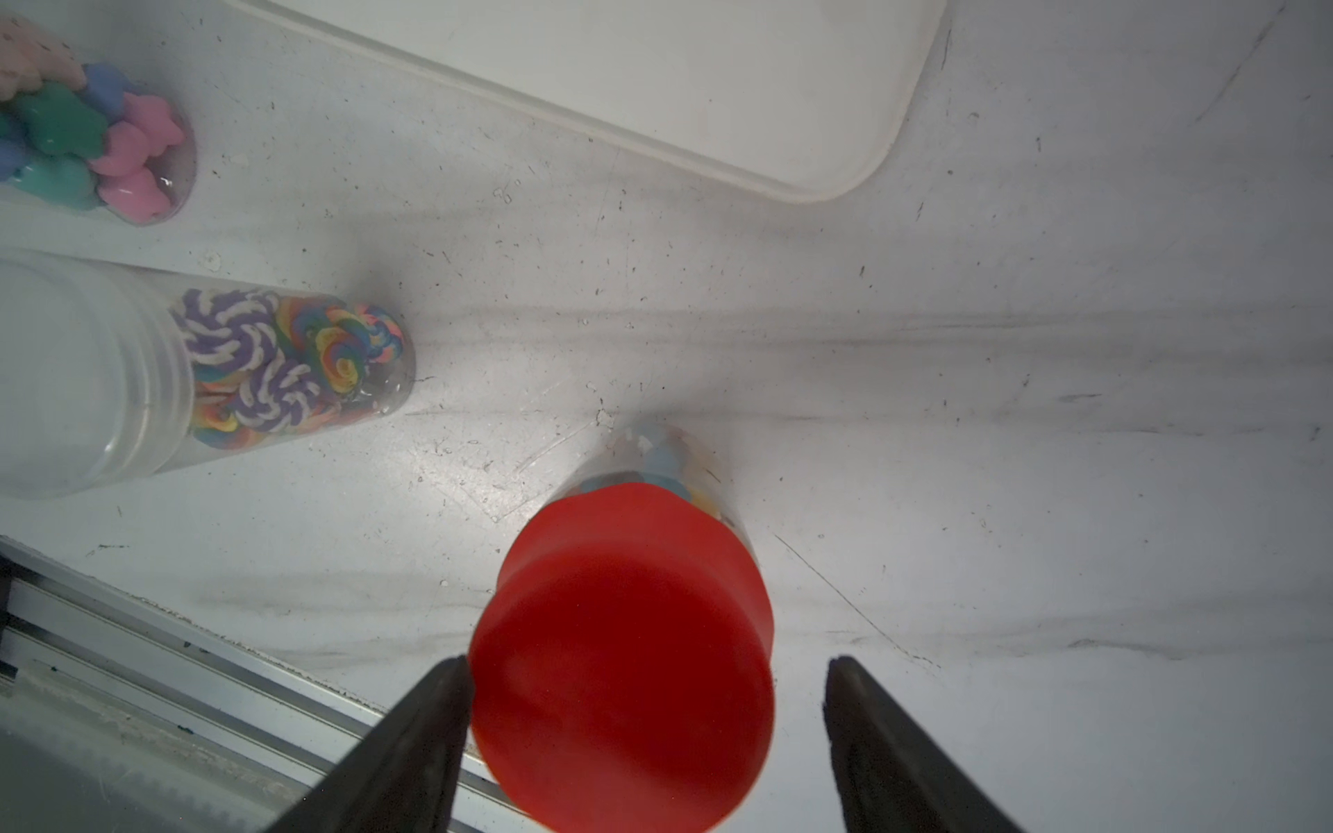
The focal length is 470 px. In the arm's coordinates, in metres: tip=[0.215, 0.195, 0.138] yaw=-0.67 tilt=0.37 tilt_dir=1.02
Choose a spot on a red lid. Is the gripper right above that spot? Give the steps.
Red lid: pixel (623, 650)
Where the gripper would land: (650, 682)
Gap right in the image: about -0.005 m
Gap up in the image: about 0.014 m
Image right, in the arm's axes = (cos(yaw), sin(yaw)) = (cos(-0.67), sin(-0.67)) = (0.784, -0.621)
Image up, in the arm's axes = (-sin(yaw), cos(yaw)) = (0.621, 0.784)
Move = gap right * image right + gap up * image up = -0.005 * (0.784, -0.621) + 0.014 * (0.621, 0.784) = (0.005, 0.014) m
Goal = tip + move = (0.215, 0.195) + (0.005, 0.014) = (0.220, 0.209) m
Distance to move = sqrt(0.005^2 + 0.014^2) = 0.015 m
Lined up (within 0.02 m)? 0.015 < 0.02, so yes
